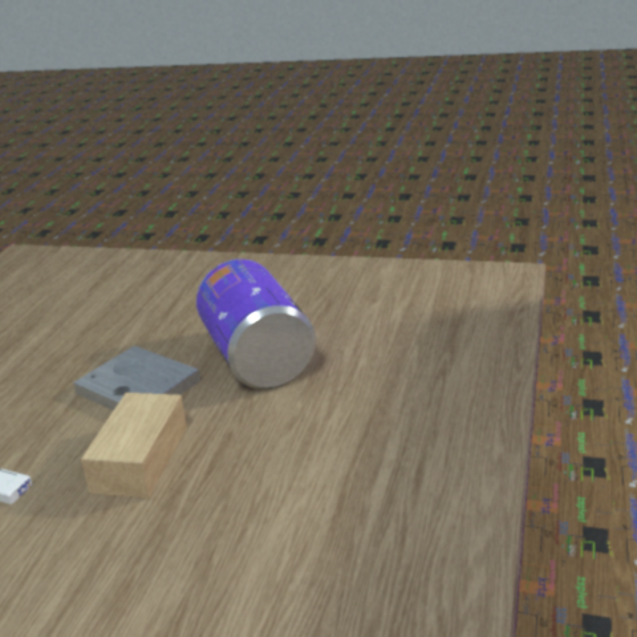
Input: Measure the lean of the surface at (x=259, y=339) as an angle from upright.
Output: about 0°
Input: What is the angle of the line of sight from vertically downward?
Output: about 62°
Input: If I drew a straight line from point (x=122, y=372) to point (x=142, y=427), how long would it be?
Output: about 132mm
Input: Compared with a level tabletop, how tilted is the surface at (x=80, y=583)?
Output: about 0°
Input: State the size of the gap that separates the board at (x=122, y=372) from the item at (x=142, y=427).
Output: about 4mm
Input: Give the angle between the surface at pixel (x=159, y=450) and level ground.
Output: about 90°
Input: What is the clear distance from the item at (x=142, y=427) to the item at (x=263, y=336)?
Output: about 50mm
